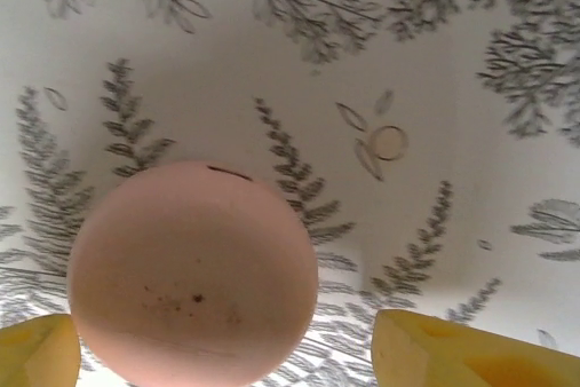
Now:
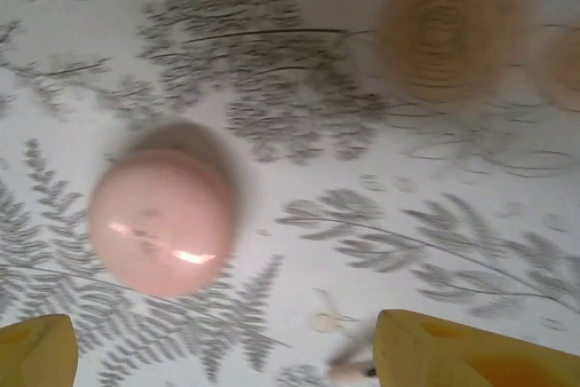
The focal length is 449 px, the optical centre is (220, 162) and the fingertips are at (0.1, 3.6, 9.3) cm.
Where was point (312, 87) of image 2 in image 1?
out of view
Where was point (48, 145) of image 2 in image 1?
[147, 75]
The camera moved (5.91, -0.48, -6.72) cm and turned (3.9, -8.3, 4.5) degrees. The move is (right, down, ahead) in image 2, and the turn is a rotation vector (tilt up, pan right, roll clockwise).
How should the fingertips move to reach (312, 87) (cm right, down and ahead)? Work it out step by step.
Same point in image 1: out of view, so can't triangulate
Estimated depth ≈ 14.0 cm
Right of the camera = (x − centre x) × depth / focal length = (312 − 220) × 14.0 / 449 = 2.9 cm
Down from the camera = (y − centre y) × depth / focal length = (87 − 162) × 14.0 / 449 = -2.3 cm
From the fingertips = (right, down, depth) − fingertips = (2.9, -2.3, 14.0) − (0.1, 3.6, 9.3) = (2.8, -5.9, 4.7) cm
Between the fingers? no
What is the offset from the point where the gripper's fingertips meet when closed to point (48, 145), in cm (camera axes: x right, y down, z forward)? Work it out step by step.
Same point in image 1: (147, 75)
Lens distortion: small
Corrected for the turn = (147, 75) rotated by (-3.9, 8.3, -4.5) degrees = (208, 111)
Disparity in x = 208 − 48 = 160 px
Pixels from centre = 208 − 220 = -12 px
Depth = (focal length × move right − pixels from centre × move ahead) / disparity = (449 × 5.91 − (-12) × (-6.72)) / 160 = (2653.59 − 80.64) / 160 = 2572.95 / 160 = 16.1 cm
Right of the camera = (x − centre x) × depth / focal length = (48 − 220) × 16.1 / 449 = -6.2 cm
Down from the camera = (y − centre y) × depth / focal length = (145 − 162) × 16.1 / 449 = -0.6 cm
From the fingertips = (right, down, depth) − fingertips = (-6.2, -0.6, 16.1) − (0.1, 3.6, 9.3) = (-6.3, -4.2, 6.8) cm
Between the fingers? no
